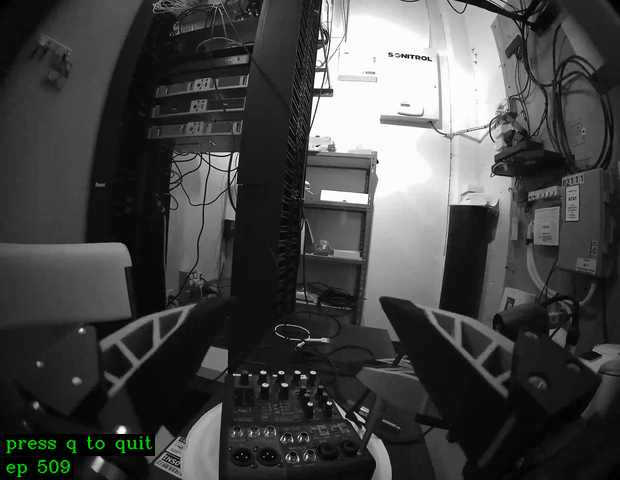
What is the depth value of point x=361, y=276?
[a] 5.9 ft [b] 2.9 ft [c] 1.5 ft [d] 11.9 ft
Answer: [a] 5.9 ft
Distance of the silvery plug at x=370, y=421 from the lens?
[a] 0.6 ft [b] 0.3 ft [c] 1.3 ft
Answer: [a] 0.6 ft
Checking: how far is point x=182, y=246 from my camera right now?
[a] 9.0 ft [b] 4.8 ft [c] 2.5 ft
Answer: [b] 4.8 ft
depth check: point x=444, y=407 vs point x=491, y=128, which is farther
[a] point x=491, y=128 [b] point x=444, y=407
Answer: [a] point x=491, y=128
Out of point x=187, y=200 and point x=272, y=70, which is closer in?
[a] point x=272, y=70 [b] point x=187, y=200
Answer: [a] point x=272, y=70
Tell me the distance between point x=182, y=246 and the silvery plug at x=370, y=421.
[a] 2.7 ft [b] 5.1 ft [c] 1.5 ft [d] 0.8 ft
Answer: [b] 5.1 ft
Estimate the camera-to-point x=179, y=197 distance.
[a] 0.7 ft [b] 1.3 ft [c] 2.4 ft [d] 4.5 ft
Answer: [d] 4.5 ft
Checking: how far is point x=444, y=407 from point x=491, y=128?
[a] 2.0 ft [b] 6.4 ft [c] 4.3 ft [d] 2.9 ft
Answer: [b] 6.4 ft
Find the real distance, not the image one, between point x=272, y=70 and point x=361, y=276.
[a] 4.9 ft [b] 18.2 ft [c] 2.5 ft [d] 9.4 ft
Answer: [a] 4.9 ft
